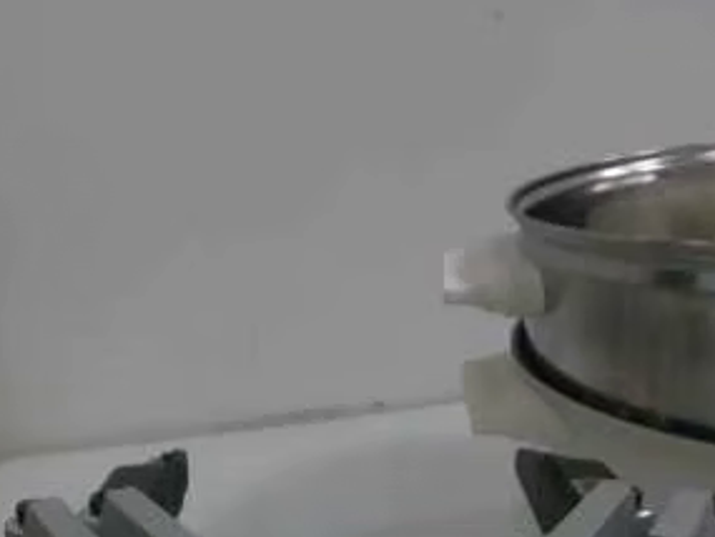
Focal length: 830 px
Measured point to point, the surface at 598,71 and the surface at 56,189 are 46.2 centimetres apart.
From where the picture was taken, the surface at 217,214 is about 69.9 centimetres away.
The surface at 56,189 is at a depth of 68.8 centimetres.
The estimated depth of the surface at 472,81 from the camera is 68.2 centimetres.
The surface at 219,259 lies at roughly 70.9 centimetres from the camera.
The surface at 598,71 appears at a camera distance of 68.5 centimetres.
